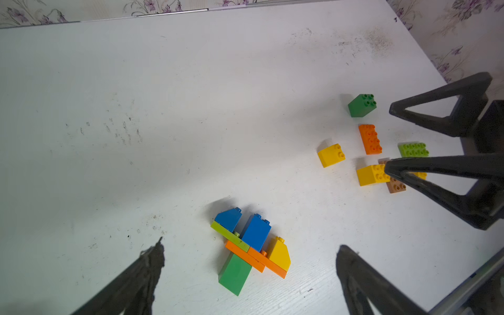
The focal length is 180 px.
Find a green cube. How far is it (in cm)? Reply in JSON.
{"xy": [362, 105], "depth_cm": 37.4}
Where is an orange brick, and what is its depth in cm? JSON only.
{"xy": [371, 139], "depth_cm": 37.8}
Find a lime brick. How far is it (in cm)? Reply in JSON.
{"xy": [414, 150], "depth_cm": 39.6}
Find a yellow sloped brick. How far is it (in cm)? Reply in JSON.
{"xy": [331, 155], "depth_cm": 33.7}
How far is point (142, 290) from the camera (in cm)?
8.1
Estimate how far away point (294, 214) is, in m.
0.31
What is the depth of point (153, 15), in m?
0.40
